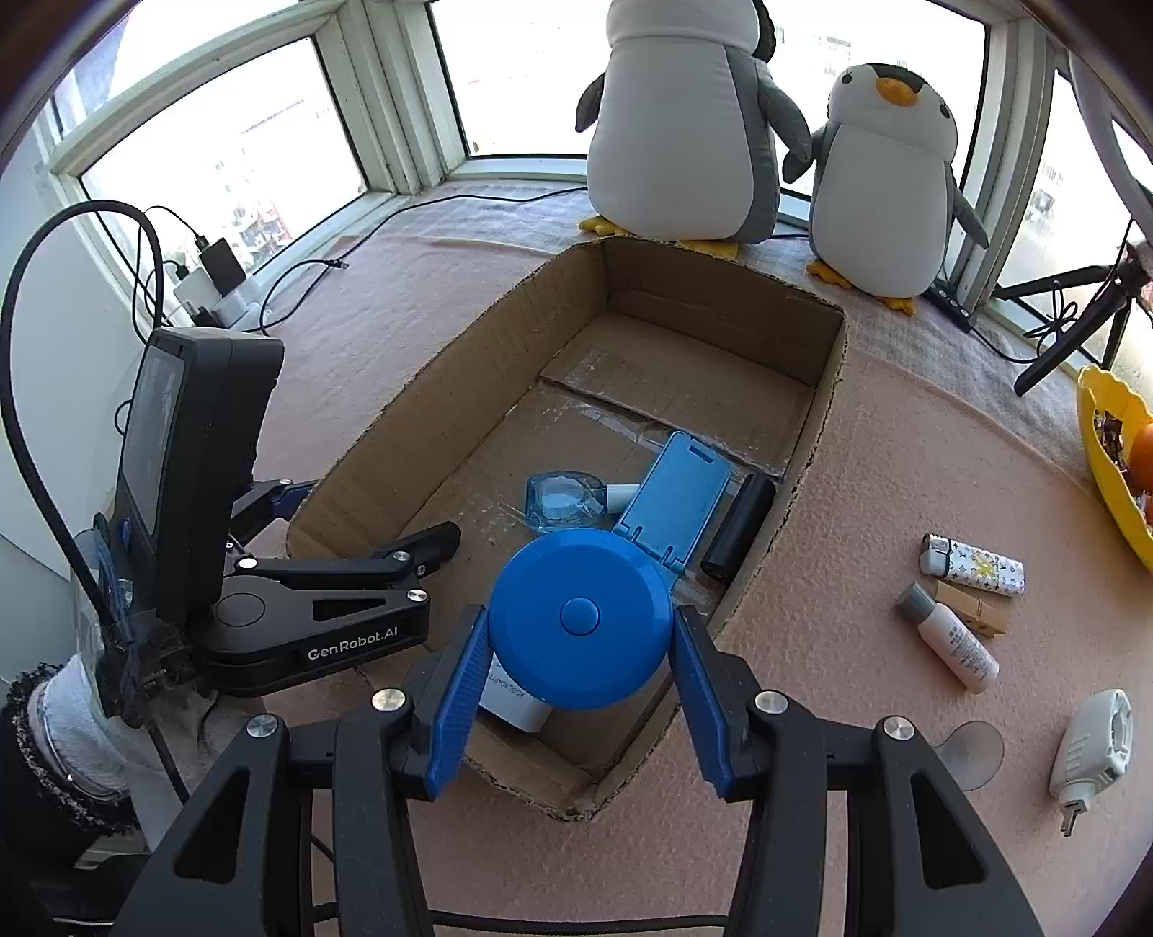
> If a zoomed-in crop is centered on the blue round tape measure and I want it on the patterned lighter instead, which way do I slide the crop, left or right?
Right.
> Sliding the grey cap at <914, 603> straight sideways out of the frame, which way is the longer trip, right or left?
Left.
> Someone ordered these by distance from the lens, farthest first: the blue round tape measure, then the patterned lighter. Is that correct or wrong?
Wrong.
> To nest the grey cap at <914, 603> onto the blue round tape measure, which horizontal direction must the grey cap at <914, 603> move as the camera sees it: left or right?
Left.
